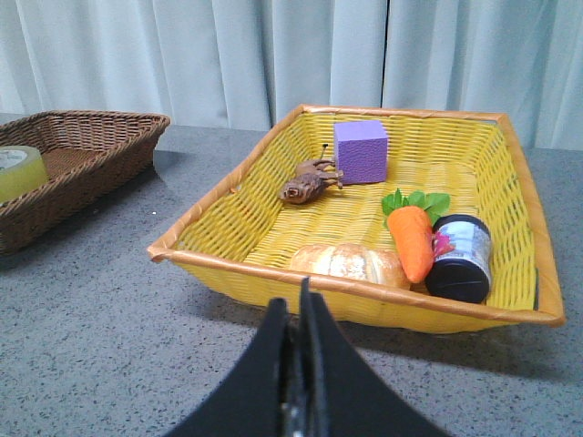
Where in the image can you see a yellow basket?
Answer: (228, 265)
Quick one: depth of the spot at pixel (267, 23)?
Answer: Roughly 75 centimetres
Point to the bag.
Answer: No bag visible
